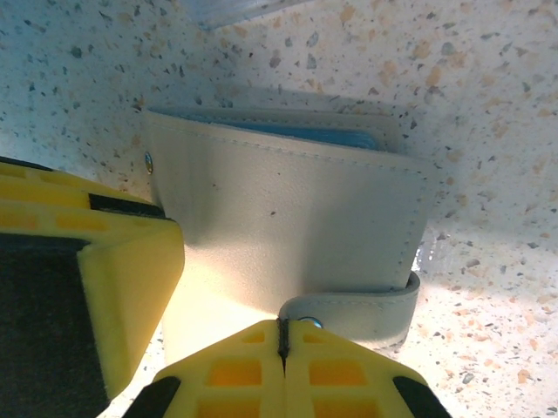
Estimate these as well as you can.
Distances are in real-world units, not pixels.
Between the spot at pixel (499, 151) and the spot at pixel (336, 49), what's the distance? About 50 millimetres.
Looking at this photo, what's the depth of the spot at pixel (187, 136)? About 91 millimetres.
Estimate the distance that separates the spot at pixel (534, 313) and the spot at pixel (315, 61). About 98 millimetres.
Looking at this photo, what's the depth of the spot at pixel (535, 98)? About 81 millimetres.
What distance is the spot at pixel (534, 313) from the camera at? About 102 millimetres.
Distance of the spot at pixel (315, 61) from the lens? About 89 millimetres.
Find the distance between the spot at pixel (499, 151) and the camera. About 87 millimetres.
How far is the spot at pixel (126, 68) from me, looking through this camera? About 102 millimetres.
